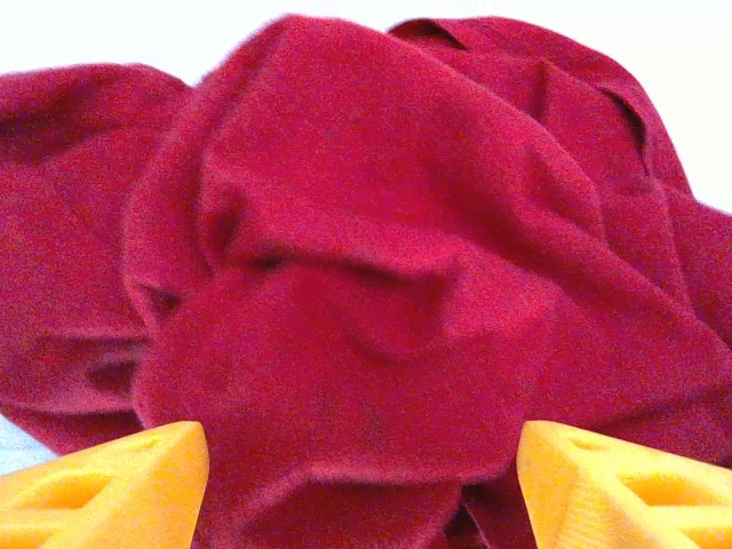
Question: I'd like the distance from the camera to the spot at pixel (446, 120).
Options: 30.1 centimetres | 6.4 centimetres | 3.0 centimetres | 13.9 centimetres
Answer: 13.9 centimetres

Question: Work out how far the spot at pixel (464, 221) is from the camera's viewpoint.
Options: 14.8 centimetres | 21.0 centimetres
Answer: 14.8 centimetres

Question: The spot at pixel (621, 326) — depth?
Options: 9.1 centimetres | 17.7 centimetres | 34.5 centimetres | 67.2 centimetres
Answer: 17.7 centimetres

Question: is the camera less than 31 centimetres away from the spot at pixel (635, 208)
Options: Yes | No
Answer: Yes

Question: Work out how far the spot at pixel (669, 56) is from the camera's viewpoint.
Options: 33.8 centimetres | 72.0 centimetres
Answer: 33.8 centimetres

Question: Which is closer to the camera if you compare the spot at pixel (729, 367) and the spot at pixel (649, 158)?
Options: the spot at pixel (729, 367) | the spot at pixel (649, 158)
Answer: the spot at pixel (729, 367)

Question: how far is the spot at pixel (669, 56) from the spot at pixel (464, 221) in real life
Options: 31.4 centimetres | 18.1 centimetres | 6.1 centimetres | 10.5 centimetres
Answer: 31.4 centimetres

